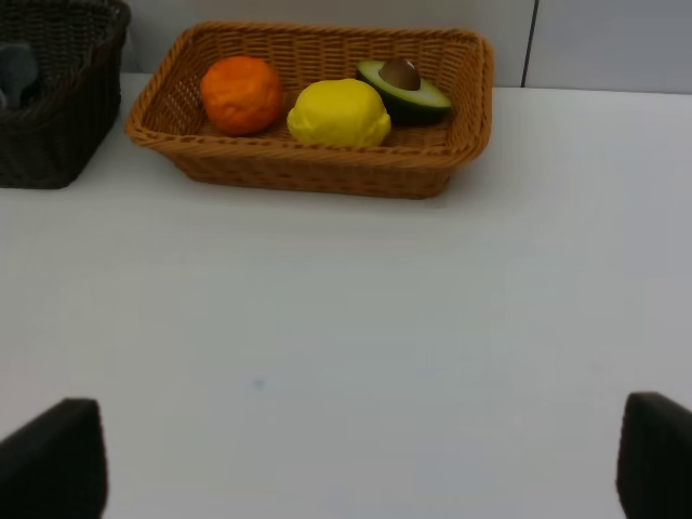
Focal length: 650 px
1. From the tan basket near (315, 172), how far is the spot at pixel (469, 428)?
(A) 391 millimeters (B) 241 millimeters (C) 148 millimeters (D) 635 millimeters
(B)
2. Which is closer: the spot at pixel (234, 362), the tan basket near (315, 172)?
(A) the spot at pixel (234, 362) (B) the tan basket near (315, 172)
(A)
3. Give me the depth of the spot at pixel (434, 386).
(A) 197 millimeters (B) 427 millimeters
(B)
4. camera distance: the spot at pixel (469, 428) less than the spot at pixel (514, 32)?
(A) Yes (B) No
(A)
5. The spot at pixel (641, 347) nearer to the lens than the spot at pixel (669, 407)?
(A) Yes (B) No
(B)
